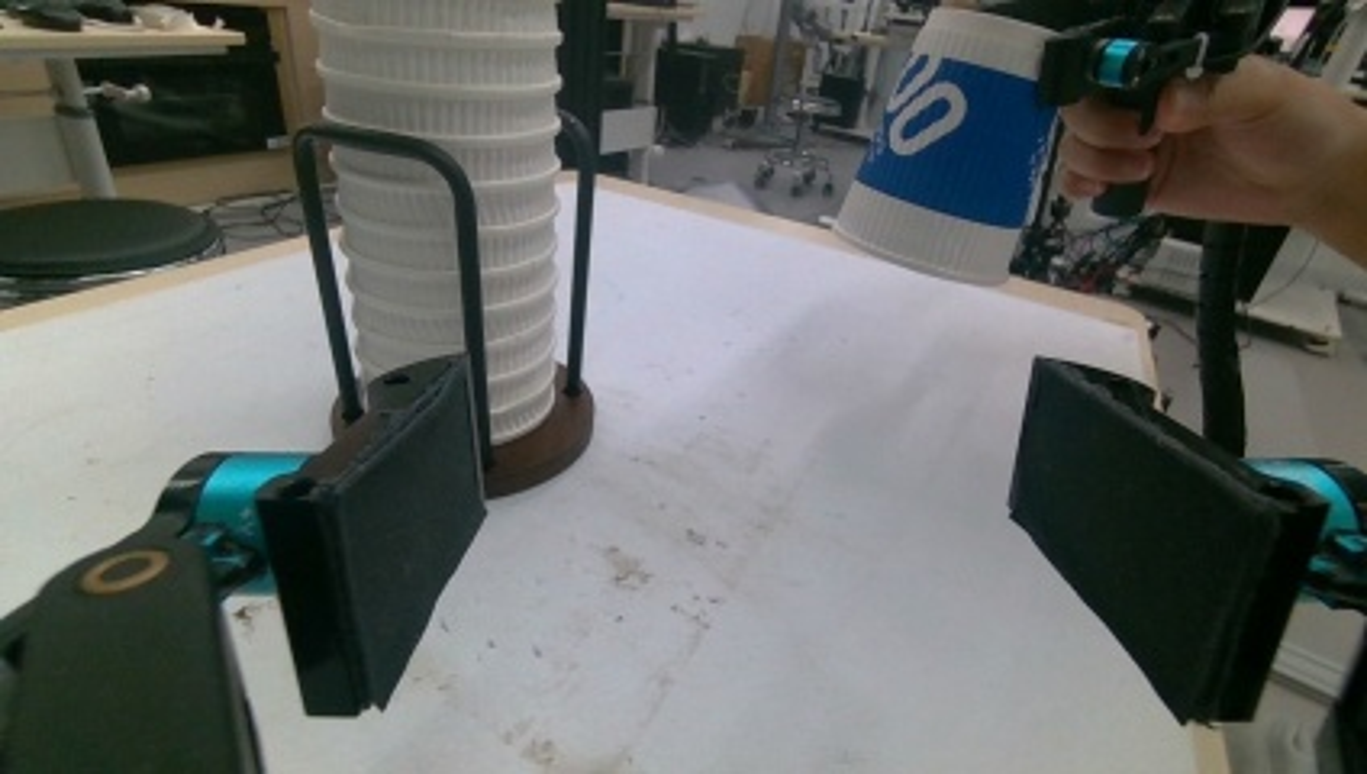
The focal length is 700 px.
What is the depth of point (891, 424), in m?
0.344
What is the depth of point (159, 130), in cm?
217.9
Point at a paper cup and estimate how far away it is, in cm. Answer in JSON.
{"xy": [936, 208], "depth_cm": 26.5}
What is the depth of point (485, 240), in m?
0.232
